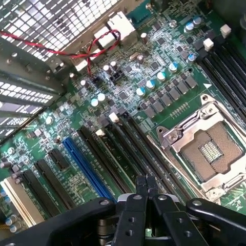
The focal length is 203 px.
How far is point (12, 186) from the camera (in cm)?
21.6
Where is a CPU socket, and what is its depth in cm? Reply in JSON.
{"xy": [212, 151], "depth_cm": 20.5}
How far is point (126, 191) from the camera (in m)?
0.207
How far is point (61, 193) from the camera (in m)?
0.219
